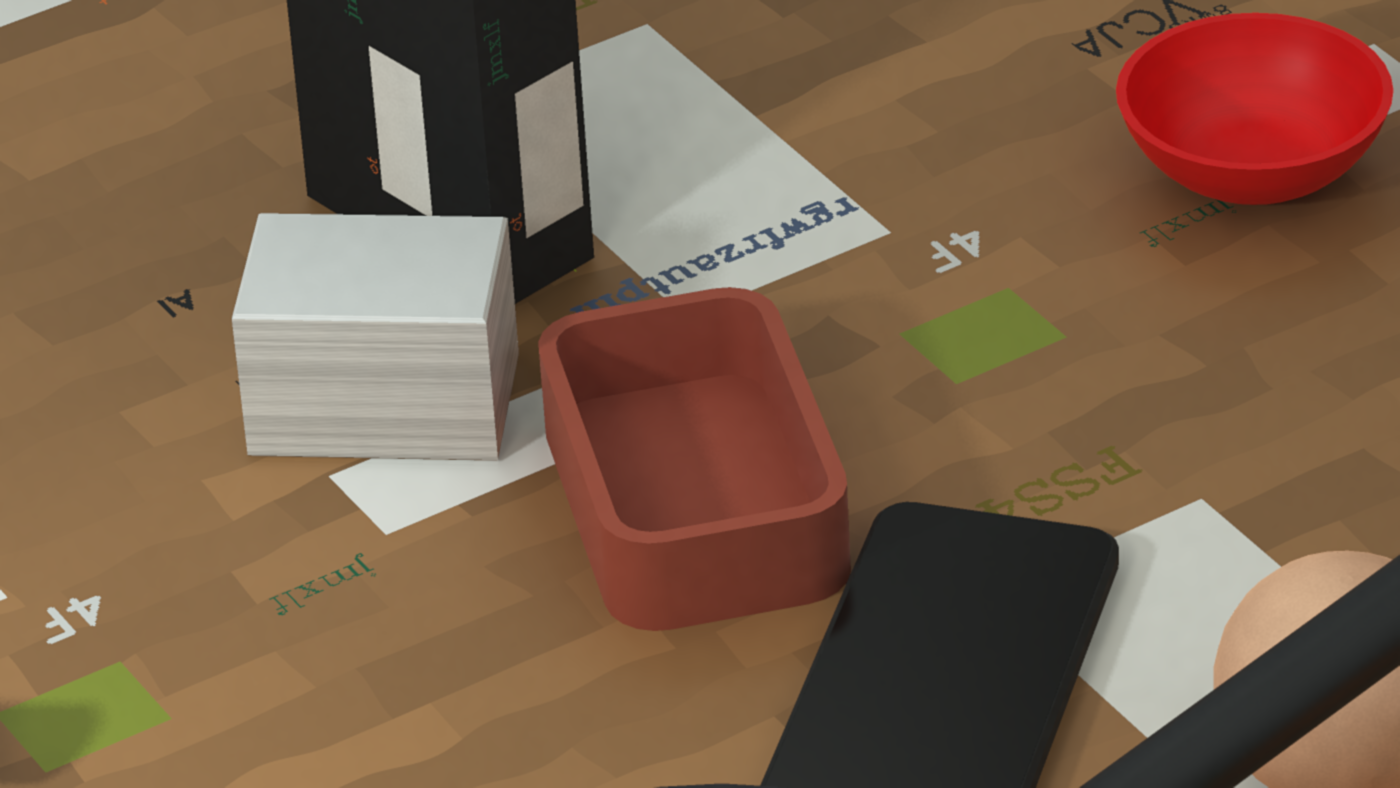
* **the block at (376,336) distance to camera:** 1.73 metres
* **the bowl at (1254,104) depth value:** 1.86 metres
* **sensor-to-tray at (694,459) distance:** 1.75 metres
